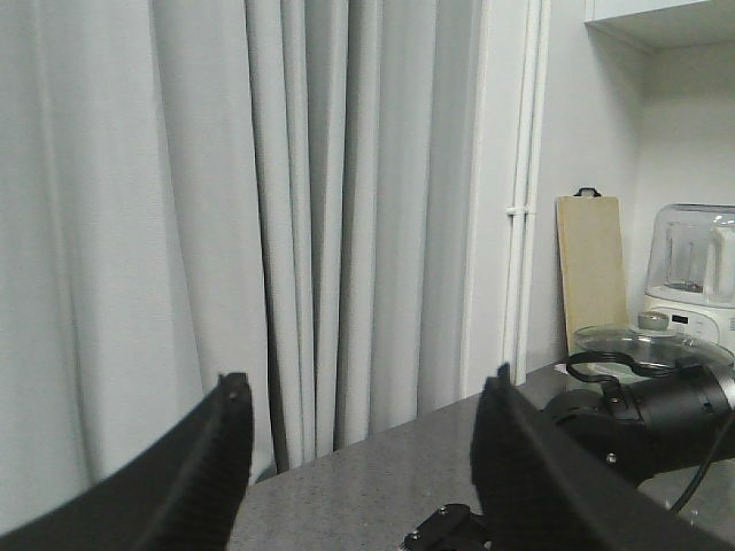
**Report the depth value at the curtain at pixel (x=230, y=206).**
68.5 centimetres

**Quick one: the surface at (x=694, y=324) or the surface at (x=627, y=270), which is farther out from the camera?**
the surface at (x=627, y=270)

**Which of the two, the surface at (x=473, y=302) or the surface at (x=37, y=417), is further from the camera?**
the surface at (x=473, y=302)

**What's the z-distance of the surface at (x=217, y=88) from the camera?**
65.1 centimetres

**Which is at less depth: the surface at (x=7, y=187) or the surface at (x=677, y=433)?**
the surface at (x=677, y=433)

